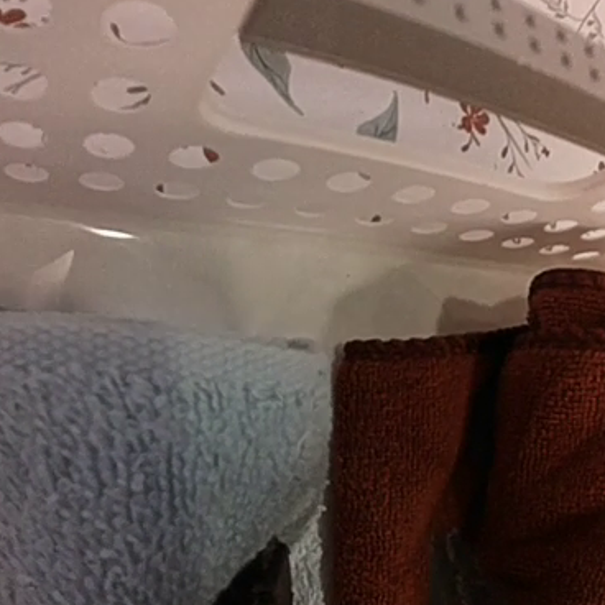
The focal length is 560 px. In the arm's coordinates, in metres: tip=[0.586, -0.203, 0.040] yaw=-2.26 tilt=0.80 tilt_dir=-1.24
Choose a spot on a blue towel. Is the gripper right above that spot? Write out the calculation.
Blue towel: pixel (94, 469)
Spot straight below the gripper: (298, 527)
Error right in the picture ≈ -0.047 m
Error up in the picture ≈ 0.019 m
Picture right, in the arm's axes = (cos(yaw), sin(yaw)) = (cos(-2.26), sin(-2.26)) = (-0.636, -0.772)
Picture up, in the arm's axes = (-sin(yaw), cos(yaw)) = (0.772, -0.636)
Move = error right * picture right + error up * picture up = -0.047 * (-0.636, -0.772) + 0.019 * (0.772, -0.636) = (0.045, 0.024) m
New position = tip + move = (0.586, -0.203) + (0.045, 0.024) = (0.631, -0.179) m
Distance to move = sqrt(0.045^2 + 0.024^2) = 0.051 m
Lined up (within 0.02 m)? 0.051 >= 0.02, so no
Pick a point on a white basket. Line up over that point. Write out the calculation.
White basket: pixel (332, 239)
Spot straight below the gripper: (298, 527)
Error right in the picture ≈ 0.009 m
Error up in the picture ≈ 0.069 m
Picture right, in the arm's axes = (cos(yaw), sin(yaw)) = (cos(-2.26), sin(-2.26)) = (-0.636, -0.772)
Picture up, in the arm's axes = (-sin(yaw), cos(yaw)) = (0.772, -0.636)
Move = error right * picture right + error up * picture up = 0.009 * (-0.636, -0.772) + 0.069 * (0.772, -0.636) = (0.048, -0.051) m
New position = tip + move = (0.586, -0.203) + (0.048, -0.051) = (0.634, -0.254) m
Distance to move = sqrt(0.048^2 + (-0.051)^2) = 0.070 m
Lined up already (within 0.02 m)? 0.070 >= 0.02, so no
